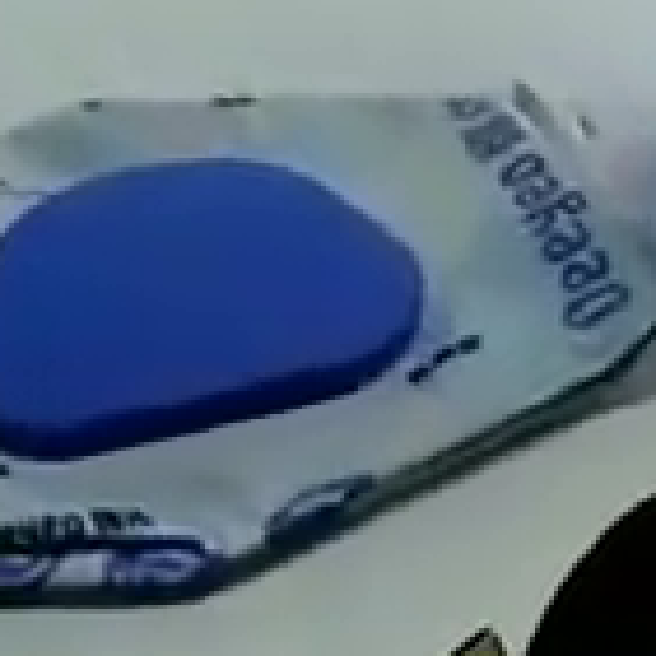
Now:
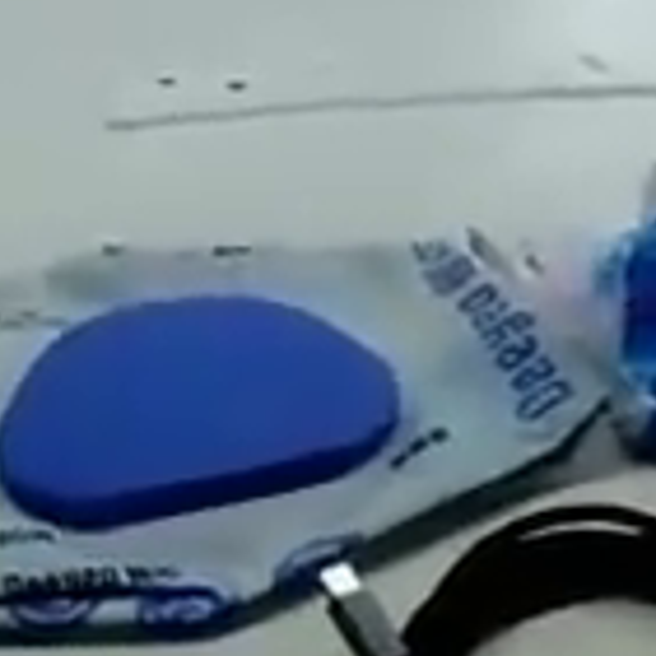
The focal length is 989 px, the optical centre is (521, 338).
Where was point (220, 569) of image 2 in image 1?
[205, 515]
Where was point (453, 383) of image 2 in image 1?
[489, 279]
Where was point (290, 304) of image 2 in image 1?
[298, 171]
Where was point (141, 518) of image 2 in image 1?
[114, 446]
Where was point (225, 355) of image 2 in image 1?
[218, 239]
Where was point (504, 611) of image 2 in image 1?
moved
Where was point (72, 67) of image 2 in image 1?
out of view
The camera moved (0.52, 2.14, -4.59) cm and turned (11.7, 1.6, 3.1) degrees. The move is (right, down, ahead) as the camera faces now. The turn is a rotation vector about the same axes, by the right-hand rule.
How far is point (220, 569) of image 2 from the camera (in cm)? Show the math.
In image 1: (205, 515)
Lens distortion: too large to triangulate
Depth: about 22.0 cm
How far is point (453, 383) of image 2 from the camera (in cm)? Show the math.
In image 1: (489, 279)
Lens distortion: small
With the camera's turn undone = (489, 279) rotated by (-11.7, -1.6, -3.1) degrees = (463, 485)
Parallax in y = 485 - 383 = 102 px
Pixels from centre = 485 - 338 = 147 px
Depth = (focal length * move down - pixels from centre * move ahead) / parallax = (989 * 2.14 - 147 * (-4.59)) / 102 = (2116.46 - (-674.73)) / 102 = 2791.19 / 102 = 27.4 cm
